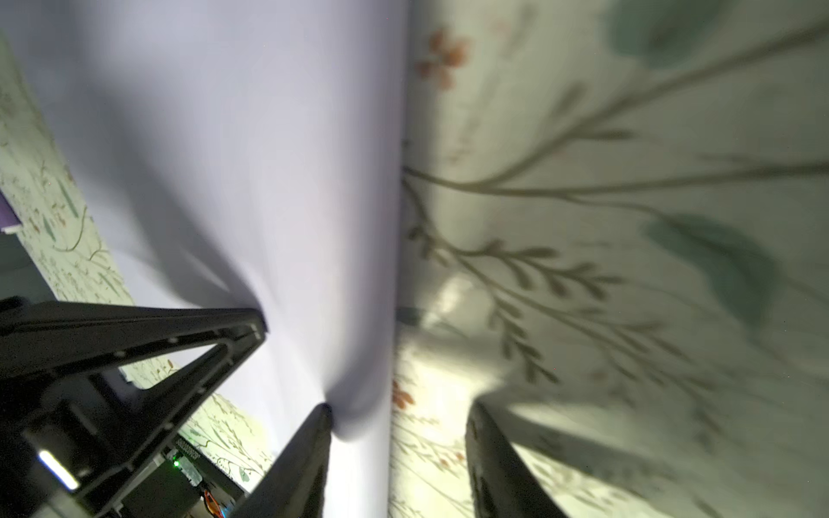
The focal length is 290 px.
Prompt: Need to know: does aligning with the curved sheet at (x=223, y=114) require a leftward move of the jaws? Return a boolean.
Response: true

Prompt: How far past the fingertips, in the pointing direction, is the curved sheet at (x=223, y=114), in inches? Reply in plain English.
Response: The curved sheet at (x=223, y=114) lies ahead of the gripper tips, along the gripper axis, by 0.8 in.

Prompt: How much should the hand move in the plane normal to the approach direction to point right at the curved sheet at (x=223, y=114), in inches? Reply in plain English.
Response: The alignment correction needed for the curved sheet at (x=223, y=114) in the gripper frame is 1.9 in to the left and 3.3 in up.

